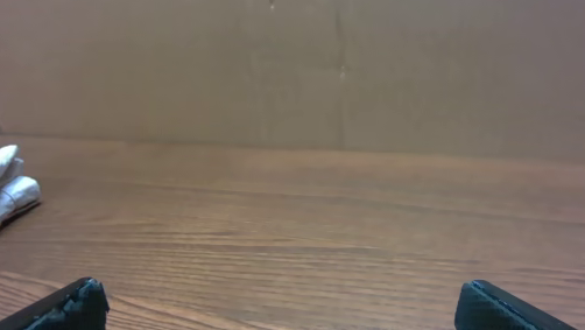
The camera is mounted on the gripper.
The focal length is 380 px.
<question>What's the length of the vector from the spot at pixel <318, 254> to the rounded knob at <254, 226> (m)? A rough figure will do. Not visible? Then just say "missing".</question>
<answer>missing</answer>
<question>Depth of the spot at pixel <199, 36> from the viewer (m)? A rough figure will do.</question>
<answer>0.62 meters</answer>
